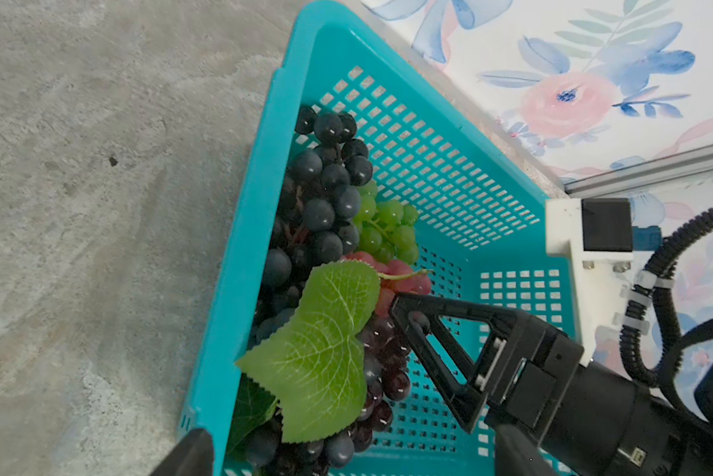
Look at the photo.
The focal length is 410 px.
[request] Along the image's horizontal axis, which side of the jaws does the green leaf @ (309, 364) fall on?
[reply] left
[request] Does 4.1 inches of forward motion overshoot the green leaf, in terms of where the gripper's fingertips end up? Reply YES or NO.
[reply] YES
